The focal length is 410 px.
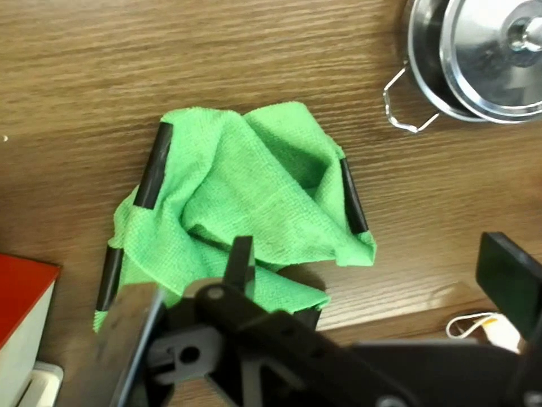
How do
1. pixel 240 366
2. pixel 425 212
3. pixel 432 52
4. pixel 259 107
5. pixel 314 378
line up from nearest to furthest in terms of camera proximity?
pixel 314 378
pixel 240 366
pixel 432 52
pixel 259 107
pixel 425 212

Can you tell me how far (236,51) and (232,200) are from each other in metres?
0.088

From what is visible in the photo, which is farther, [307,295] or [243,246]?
[307,295]

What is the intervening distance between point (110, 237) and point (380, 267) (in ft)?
0.615

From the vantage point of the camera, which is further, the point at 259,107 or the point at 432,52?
the point at 259,107

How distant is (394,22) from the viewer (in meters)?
0.244

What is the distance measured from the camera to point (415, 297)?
0.312 meters

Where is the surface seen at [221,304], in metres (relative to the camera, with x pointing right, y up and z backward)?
(-0.013, -0.027, -0.110)

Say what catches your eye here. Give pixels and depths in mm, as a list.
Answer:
- green towel [263, 198]: 250 mm

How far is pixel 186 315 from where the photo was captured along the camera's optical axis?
0.114 m

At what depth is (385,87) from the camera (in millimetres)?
256

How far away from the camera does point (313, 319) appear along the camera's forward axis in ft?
0.977

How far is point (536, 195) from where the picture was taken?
290 mm

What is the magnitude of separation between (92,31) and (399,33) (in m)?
0.176

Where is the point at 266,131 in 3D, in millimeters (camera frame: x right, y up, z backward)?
(-3, 44, -254)

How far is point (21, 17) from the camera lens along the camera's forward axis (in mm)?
231

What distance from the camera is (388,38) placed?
246 millimetres

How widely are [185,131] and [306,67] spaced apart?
0.082 m
